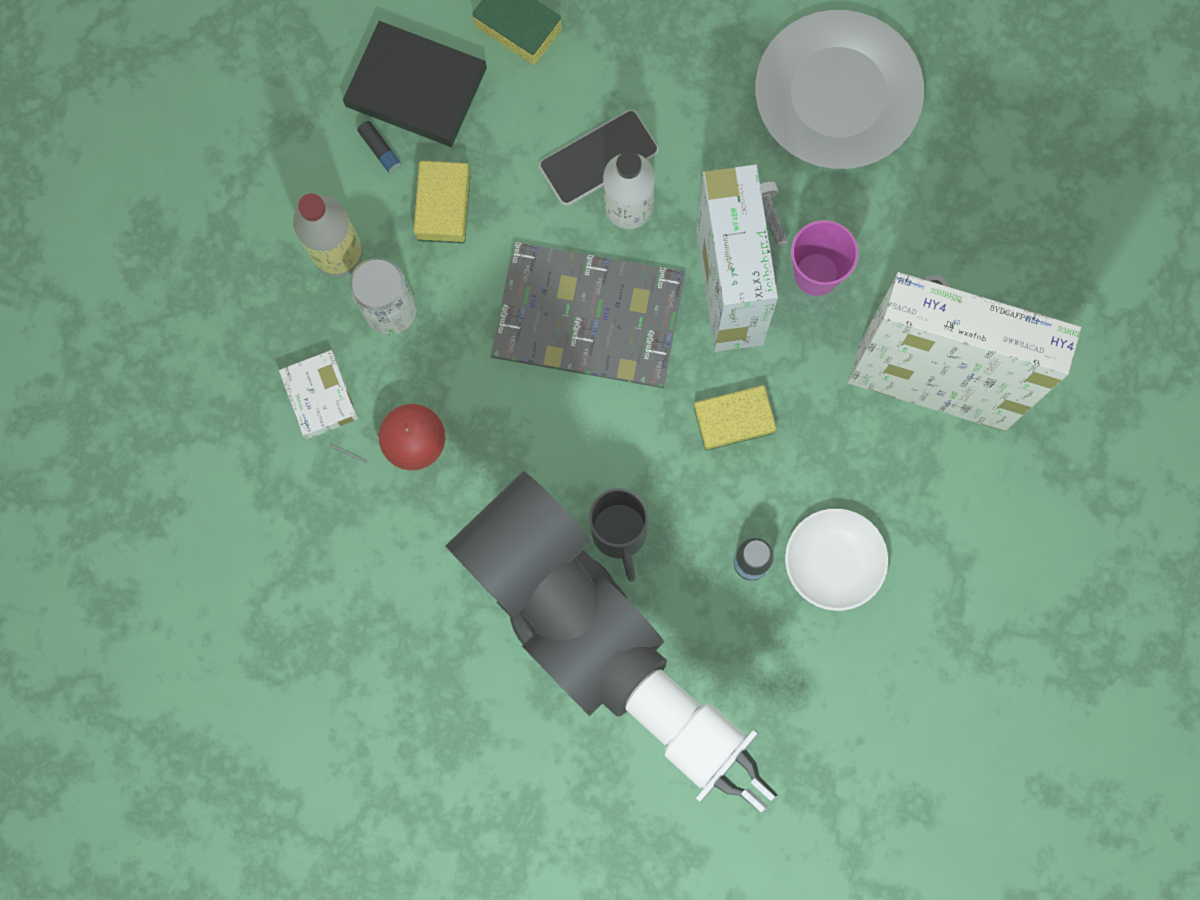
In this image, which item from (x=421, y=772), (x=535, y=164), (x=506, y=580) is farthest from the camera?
(x=535, y=164)

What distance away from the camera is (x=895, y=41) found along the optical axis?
218.0 centimetres

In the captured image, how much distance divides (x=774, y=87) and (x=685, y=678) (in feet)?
2.48

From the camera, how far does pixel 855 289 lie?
2.13 m

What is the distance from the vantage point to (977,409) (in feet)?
6.69

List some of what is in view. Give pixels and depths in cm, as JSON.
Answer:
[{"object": "box", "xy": [318, 394], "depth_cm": 209.6}, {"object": "sponge", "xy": [519, 25], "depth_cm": 216.8}]

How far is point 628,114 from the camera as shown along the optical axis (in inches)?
85.59

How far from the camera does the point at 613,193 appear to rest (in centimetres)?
204.7

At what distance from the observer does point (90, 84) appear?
2204 millimetres

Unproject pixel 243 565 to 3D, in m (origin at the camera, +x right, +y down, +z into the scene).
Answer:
(-0.436, 0.141, 2.085)

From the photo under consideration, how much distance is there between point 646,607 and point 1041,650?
0.48 meters

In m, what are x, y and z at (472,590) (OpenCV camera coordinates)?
(-0.155, 0.171, 2.074)

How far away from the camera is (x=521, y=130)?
7.156 feet

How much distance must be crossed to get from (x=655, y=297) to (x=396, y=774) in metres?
0.66

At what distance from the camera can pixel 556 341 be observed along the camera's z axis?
83.43 inches

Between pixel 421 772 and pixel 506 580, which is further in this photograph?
pixel 421 772

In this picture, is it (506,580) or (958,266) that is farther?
(958,266)

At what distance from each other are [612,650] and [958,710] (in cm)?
51.7
